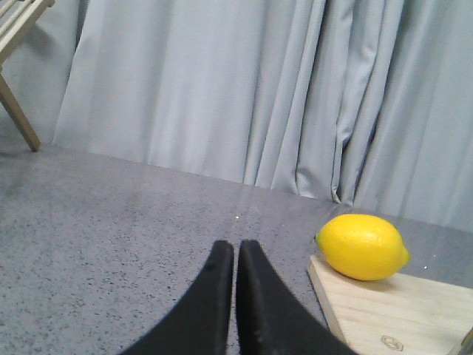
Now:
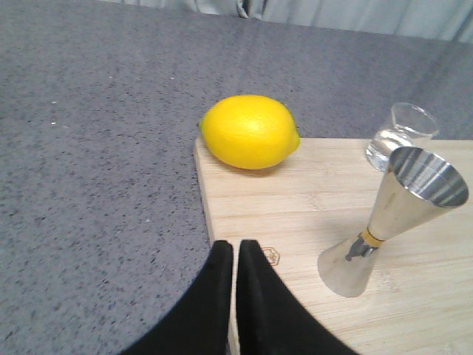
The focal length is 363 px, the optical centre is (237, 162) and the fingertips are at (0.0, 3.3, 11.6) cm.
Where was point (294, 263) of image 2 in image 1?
[418, 354]
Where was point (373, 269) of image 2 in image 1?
out of view
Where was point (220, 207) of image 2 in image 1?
[338, 300]
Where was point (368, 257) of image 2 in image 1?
out of view
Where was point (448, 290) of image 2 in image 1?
out of view
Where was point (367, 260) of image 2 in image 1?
out of view
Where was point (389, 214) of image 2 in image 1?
out of view
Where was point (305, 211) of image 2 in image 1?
[422, 322]
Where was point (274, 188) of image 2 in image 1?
[388, 301]
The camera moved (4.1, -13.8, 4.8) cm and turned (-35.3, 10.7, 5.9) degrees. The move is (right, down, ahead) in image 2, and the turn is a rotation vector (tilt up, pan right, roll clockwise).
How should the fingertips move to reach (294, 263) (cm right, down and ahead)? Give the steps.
Same point in image 1: (418, 354)
Lens distortion: small
Corrected for the turn = (418, 354) rotated by (35.3, -10.7, -5.9) degrees = (331, 97)
Shift in y = 97 - 263 = -166 px
Pixels from centre = 97 - 162 = -65 px
Depth = (focal length × move down - pixels from centre × move ahead) / shift = (363 × (-13.8) - (-65) × 4.8) / (-166) = (-5009.4 - (-312)) / (-166) = -4697.4 / (-166) = 28.3 cm
Right of the camera = (x - centre x) × depth / focal length = (294 - 237) × 28.3 / 363 = 4.4 cm
Down from the camera = (y - centre y) × depth / focal length = (263 - 162) × 28.3 / 363 = 7.9 cm
From the fingertips = (right, down, depth) - fingertips = (4.4, 7.9, 28.3) - (0.0, 3.3, 11.6) = (4.4, 4.6, 16.7) cm
Is that point where the fingertips would close? no
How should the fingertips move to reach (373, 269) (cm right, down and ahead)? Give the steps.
Same point in image 1: out of view, so can't triangulate
Depth ≈ 29.9 cm
Right of the camera ≈ 11.1 cm
Down from the camera ≈ 8.7 cm
From the fingertips = (right, down, depth) - fingertips = (11.1, 8.7, 29.9) - (0.0, 3.3, 11.6) = (11.1, 5.4, 18.3) cm
Is that point where the fingertips would close? no
